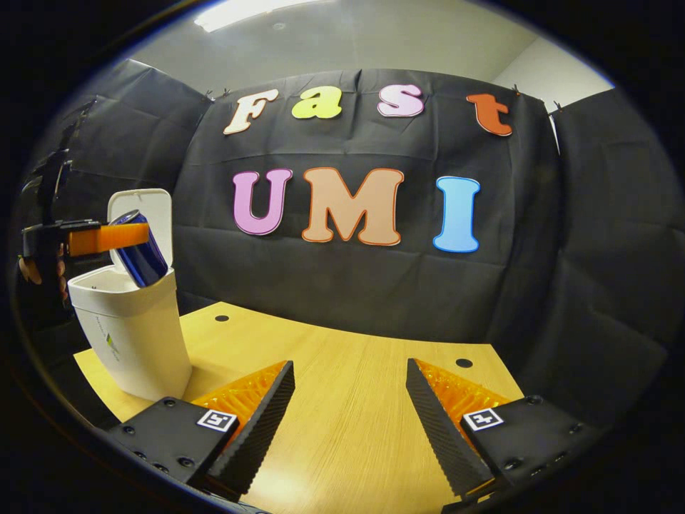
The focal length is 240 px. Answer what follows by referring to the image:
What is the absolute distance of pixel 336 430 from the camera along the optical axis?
0.300 meters

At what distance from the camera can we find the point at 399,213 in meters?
0.776

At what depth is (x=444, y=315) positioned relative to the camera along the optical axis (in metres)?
0.749

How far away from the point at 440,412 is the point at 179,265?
129.8 centimetres

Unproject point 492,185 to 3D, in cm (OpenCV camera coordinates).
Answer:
(52.2, -30.0, 67.4)

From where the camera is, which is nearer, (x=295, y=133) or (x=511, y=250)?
(x=511, y=250)

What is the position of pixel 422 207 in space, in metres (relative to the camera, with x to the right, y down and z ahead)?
(0.268, -0.197, 0.754)

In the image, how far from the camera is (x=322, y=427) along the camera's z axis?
305 mm

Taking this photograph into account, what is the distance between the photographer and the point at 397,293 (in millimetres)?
788

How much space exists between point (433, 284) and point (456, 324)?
7.62 inches

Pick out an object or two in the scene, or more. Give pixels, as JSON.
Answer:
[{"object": "bin", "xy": [135, 335]}]

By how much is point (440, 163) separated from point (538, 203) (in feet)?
1.325

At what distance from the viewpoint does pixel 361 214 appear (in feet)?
2.661

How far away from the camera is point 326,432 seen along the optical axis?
0.965 feet

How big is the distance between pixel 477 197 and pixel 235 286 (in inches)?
40.61

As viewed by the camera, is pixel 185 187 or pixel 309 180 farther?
pixel 185 187

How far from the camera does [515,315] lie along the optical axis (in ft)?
2.215
